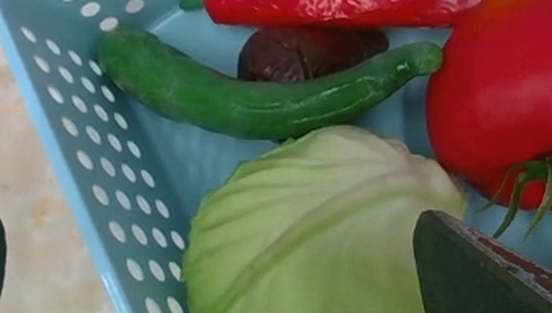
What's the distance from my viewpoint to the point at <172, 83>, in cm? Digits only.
26.1
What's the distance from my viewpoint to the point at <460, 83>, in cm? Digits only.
21.4
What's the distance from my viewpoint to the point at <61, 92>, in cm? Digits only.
25.6
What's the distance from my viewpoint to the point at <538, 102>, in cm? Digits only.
19.8
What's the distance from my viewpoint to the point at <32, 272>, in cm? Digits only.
32.0
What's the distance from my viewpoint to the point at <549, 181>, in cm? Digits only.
20.4
